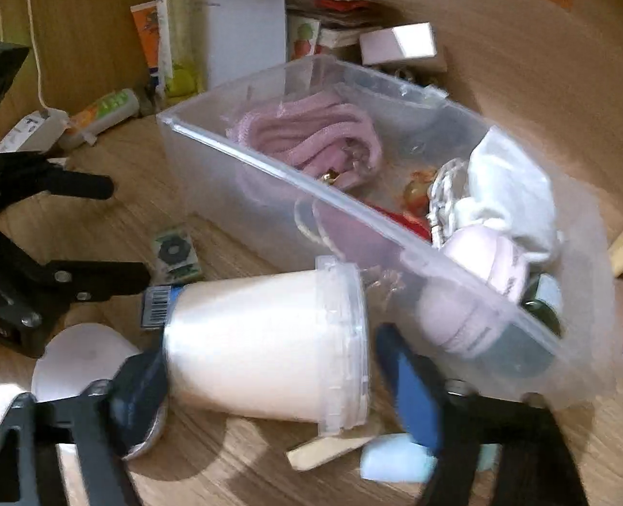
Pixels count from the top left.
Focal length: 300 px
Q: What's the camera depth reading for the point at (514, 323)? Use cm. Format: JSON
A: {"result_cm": 8.2}
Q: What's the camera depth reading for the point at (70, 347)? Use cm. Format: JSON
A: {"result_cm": 9.5}
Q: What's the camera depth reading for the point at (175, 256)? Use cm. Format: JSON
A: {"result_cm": 15.6}
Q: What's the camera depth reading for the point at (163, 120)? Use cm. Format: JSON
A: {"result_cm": 12.9}
